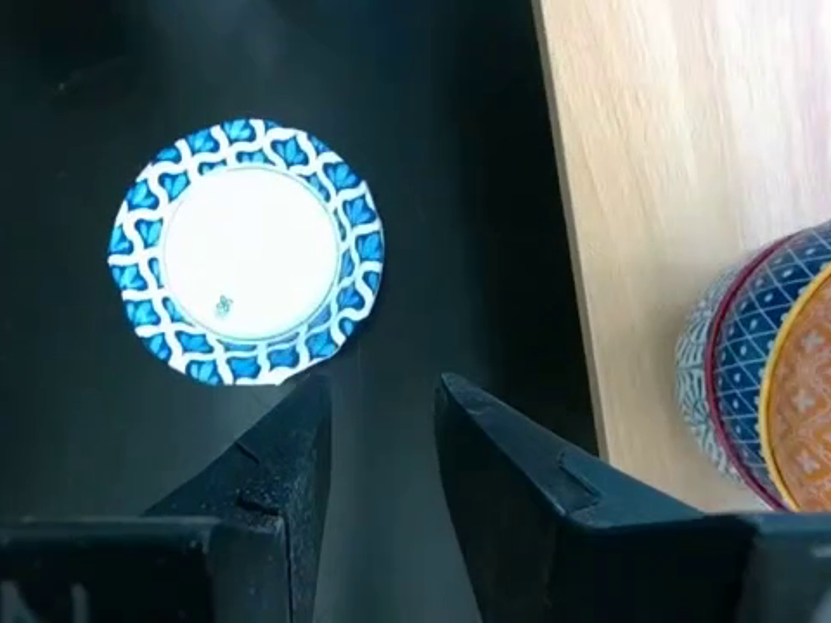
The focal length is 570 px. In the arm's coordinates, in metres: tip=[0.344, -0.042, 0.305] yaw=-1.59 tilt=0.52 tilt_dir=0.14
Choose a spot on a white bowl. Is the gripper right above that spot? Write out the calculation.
White bowl: at (244, 251)
Spot straight below the gripper: (394, 398)
Gap right in the image ≈ -0.110 m
Gap up in the image ≈ 0.107 m
Image right, in the arm's axes = (cos(yaw), sin(yaw)) = (cos(-1.59), sin(-1.59)) = (-0.019, -1.000)
Image up, in the arm's axes = (-sin(yaw), cos(yaw)) = (1.000, -0.019)
Move = gap right × image right + gap up × image up = -0.110 × (-0.019, -1.000) + 0.107 × (1.000, -0.019) = (0.109, 0.108) m
Target = tip + move = (0.344, -0.042) + (0.109, 0.108) = (0.453, 0.066) m
Length of the move = √(0.109² + 0.108²) = 0.153 m
Lined up (within 0.02 m)? 0.153 ≥ 0.02, so no
